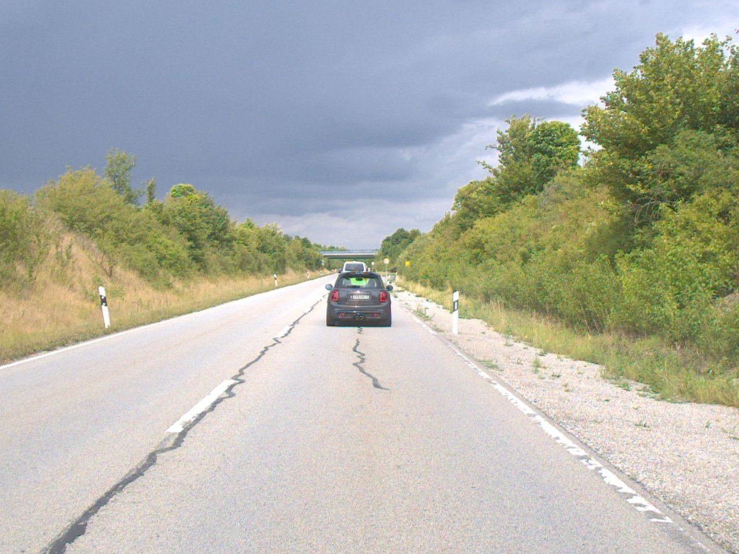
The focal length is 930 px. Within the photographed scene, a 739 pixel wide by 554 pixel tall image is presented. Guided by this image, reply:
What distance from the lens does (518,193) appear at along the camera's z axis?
5838cm

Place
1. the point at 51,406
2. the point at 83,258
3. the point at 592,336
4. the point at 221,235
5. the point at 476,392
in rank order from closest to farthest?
1. the point at 51,406
2. the point at 476,392
3. the point at 592,336
4. the point at 83,258
5. the point at 221,235

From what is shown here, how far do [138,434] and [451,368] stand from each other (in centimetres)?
683

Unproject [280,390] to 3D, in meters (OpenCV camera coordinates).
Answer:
(-1.12, 1.36, 11.68)

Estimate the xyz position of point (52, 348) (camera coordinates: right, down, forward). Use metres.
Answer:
(-5.98, 1.29, 17.67)

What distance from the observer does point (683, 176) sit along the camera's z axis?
23.5 meters

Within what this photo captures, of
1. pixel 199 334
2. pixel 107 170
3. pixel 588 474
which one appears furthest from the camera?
pixel 107 170

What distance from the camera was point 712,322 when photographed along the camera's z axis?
1547cm

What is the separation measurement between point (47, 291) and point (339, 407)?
2269cm

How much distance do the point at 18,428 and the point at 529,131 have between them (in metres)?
52.2

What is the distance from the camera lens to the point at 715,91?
23020mm

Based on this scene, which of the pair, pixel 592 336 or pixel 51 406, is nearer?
pixel 51 406

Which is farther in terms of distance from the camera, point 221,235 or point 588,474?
point 221,235

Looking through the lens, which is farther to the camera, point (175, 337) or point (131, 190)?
point (131, 190)

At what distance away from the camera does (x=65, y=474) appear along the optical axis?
7002mm

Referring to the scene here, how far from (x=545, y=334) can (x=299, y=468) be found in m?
16.9

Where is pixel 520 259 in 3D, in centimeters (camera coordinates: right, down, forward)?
(587, -65, 3612)

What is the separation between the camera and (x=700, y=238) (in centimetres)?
1912

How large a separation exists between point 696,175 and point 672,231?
2460 millimetres

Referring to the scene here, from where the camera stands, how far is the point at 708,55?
76.4 ft

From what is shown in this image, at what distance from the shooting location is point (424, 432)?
8.81 meters

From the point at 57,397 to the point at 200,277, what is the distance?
50540mm

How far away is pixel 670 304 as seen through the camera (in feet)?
56.7
